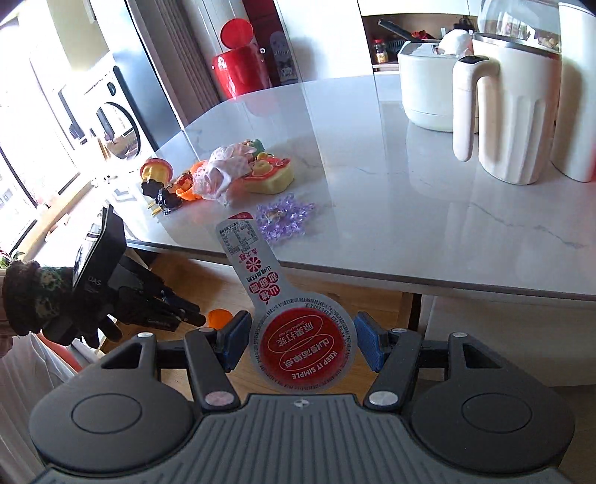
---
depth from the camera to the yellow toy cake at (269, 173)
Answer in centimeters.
28.0 cm.
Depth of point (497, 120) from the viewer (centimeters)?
16.9 cm.
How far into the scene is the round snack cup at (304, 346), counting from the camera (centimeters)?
11.8 cm.
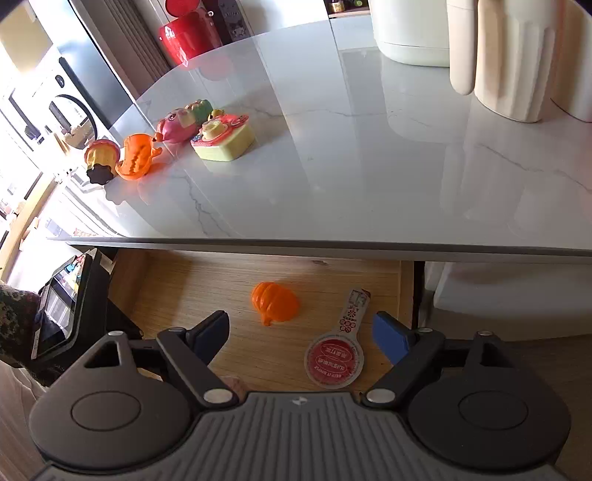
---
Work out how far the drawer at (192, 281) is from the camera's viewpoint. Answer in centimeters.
35.1 cm.
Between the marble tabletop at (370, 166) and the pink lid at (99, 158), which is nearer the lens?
The marble tabletop.
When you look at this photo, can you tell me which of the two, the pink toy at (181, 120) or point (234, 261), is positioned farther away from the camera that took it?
Point (234, 261).
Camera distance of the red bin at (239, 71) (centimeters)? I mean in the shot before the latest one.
101.8 cm.
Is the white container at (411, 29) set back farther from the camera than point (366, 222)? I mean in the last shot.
Yes.
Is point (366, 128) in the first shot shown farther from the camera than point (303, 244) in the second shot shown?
Yes.
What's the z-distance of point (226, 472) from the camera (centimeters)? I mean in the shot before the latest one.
3.6 cm.
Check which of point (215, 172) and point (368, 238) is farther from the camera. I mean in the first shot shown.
Point (215, 172).
